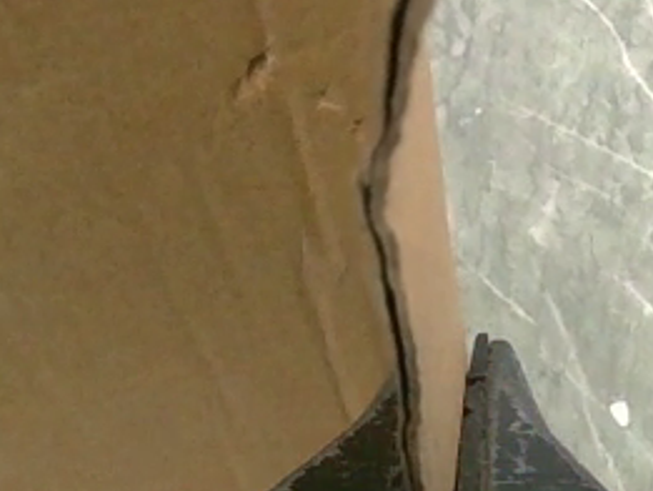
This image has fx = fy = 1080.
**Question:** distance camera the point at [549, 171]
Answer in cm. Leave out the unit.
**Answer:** 46.0

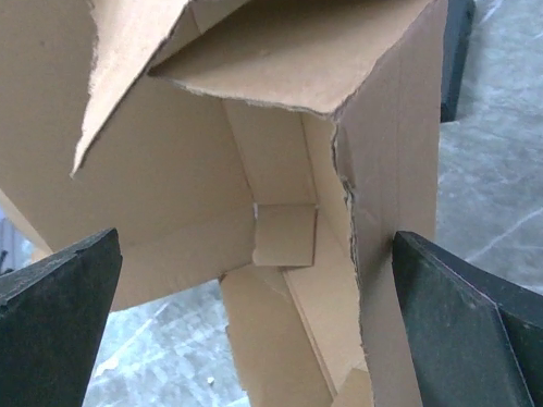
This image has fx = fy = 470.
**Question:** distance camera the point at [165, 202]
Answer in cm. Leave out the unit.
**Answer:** 40.2

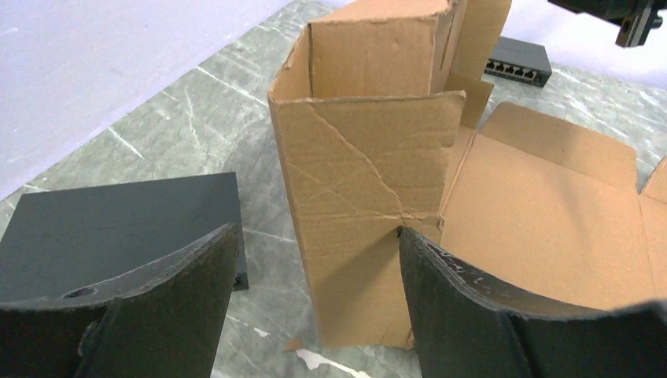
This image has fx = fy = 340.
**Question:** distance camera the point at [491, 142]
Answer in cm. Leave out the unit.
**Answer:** 40.1

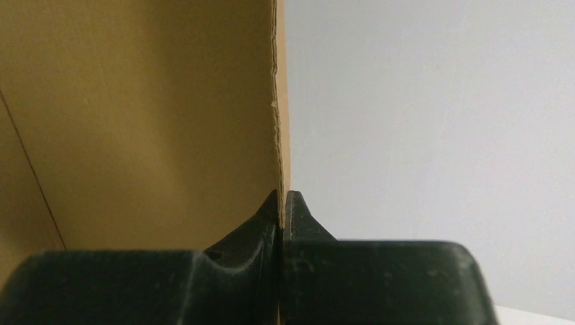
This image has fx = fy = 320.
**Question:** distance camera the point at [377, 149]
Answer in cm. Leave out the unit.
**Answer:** 46.5

